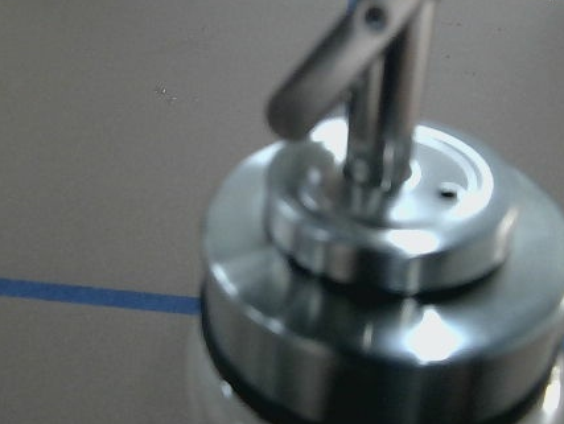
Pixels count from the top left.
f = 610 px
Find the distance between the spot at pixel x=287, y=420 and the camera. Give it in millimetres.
approx. 163 mm
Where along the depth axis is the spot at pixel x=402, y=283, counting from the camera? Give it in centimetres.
approx. 15.3 cm
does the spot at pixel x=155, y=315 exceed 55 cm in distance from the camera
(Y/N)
N
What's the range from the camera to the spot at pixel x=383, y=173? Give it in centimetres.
approx. 16.4 cm
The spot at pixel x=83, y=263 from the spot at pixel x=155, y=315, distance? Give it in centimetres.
approx. 4.9 cm
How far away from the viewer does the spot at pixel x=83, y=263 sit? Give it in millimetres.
approx. 303 mm
